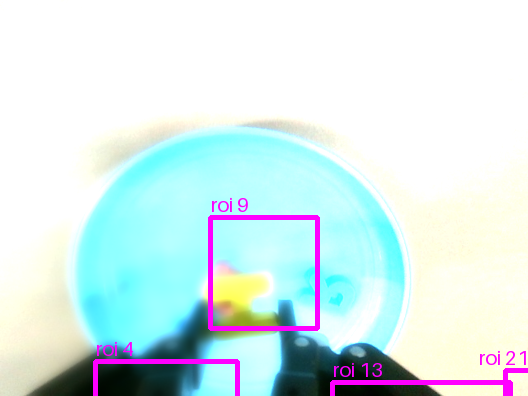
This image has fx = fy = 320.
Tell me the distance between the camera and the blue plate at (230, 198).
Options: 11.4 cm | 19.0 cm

19.0 cm

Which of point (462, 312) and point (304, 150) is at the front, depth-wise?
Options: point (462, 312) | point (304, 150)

point (304, 150)

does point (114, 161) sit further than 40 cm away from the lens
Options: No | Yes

No

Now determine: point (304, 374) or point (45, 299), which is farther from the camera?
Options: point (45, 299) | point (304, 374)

point (45, 299)

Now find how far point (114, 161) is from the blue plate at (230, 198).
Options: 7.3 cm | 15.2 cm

7.3 cm

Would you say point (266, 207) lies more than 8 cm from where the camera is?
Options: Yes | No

Yes

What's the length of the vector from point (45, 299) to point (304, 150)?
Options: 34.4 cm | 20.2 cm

20.2 cm

